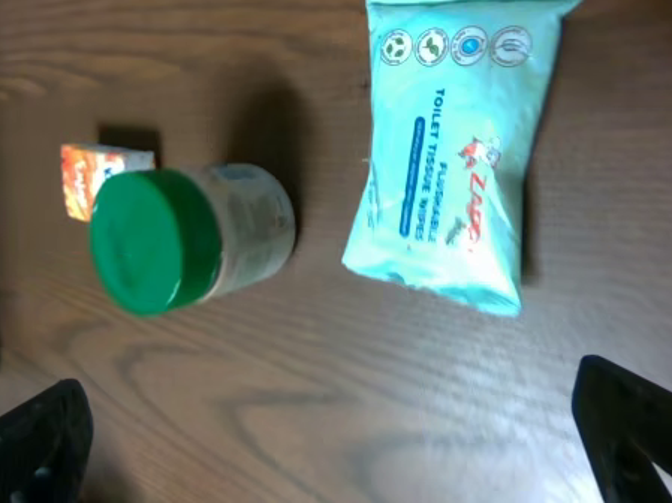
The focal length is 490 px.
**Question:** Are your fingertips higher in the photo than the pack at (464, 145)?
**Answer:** no

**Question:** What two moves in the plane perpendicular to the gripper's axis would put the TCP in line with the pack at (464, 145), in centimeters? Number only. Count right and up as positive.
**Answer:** [+5.4, +2.5]

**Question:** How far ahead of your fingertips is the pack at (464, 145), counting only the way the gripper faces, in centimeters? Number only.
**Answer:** 10.7

